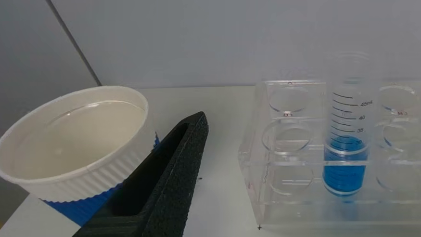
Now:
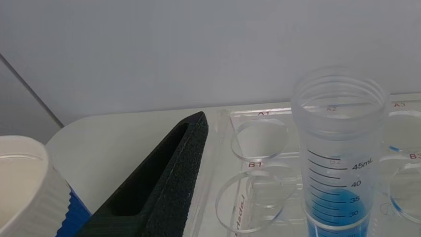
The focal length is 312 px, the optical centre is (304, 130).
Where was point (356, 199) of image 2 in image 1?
[361, 130]
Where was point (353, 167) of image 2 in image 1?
[361, 104]
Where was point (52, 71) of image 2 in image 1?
[107, 48]
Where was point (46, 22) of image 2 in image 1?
[111, 7]
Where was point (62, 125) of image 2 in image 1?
hidden
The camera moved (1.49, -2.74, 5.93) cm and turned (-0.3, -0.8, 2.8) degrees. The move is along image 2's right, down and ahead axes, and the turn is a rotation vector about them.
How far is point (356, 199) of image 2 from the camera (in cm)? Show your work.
In image 1: (361, 130)
Lens distortion: small
Corrected for the turn = (361, 130) rotated by (0.3, 0.8, -2.8) degrees = (365, 125)
Parallax in y = 125 - 199 = -74 px
Pixels from centre = 125 - 130 = -5 px
Depth = (focal length · move down - pixels from centre · move ahead) / parallax = (312 · (-2.74) - (-5) · 5.93) / (-74) = (-854.88 - (-29.65)) / (-74) = -825.23 / (-74) = 11.2 cm
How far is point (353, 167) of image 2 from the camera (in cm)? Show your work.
In image 1: (361, 104)
Lens distortion: small
Corrected for the turn = (361, 104) rotated by (0.3, 0.8, -2.8) degrees = (364, 99)
Parallax in y = 99 - 167 = -68 px
Pixels from centre = 99 - 130 = -31 px
Depth = (focal length · move down - pixels from centre · move ahead) / parallax = (312 · (-2.74) - (-31) · 5.93) / (-68) = (-854.88 - (-183.83)) / (-68) = -671.05 / (-68) = 9.9 cm
